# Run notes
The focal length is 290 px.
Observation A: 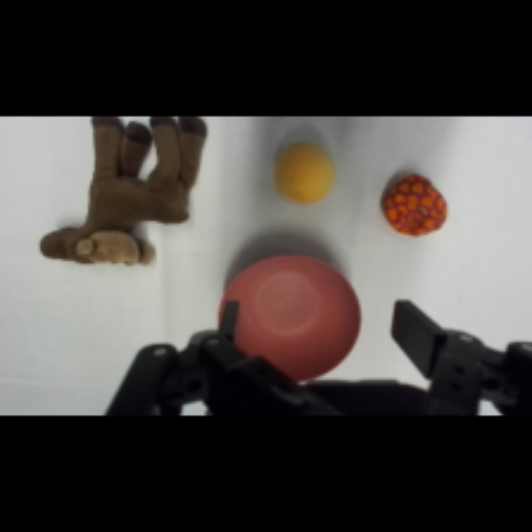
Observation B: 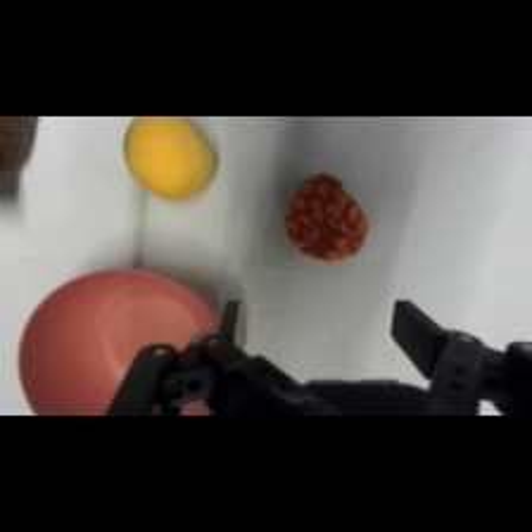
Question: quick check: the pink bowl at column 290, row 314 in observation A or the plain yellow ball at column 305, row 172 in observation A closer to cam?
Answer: The plain yellow ball.

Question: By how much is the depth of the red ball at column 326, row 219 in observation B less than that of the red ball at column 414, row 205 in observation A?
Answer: 10 cm.

